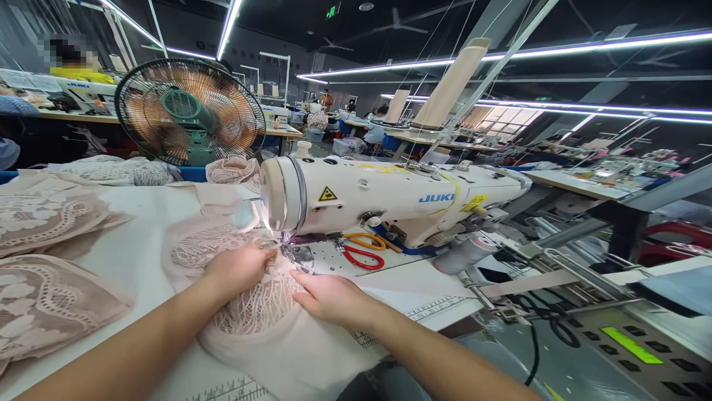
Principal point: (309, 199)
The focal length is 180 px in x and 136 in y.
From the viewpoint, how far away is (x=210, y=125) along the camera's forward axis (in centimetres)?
64.5

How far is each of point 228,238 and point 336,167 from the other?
0.264m

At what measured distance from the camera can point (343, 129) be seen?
372.4 cm

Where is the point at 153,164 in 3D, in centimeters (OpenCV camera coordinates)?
(-49.6, -14.9, 55.7)

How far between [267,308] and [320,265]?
125 mm

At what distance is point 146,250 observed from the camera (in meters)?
0.303

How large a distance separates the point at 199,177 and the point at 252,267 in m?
0.582

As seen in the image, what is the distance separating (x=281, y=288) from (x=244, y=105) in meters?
0.886

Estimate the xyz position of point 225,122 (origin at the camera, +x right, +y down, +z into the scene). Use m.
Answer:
(-0.342, -0.417, 0.710)

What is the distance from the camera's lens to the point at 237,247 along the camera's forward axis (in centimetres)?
31.3

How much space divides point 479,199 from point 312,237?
278mm

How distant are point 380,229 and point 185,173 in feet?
2.243

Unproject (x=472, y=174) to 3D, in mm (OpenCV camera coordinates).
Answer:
(279, -57, 299)

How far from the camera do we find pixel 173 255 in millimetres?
286

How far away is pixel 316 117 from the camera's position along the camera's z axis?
394.4cm

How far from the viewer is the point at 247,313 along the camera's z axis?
227 millimetres

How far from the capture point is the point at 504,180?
308 mm

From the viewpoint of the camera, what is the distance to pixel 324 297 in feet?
0.707
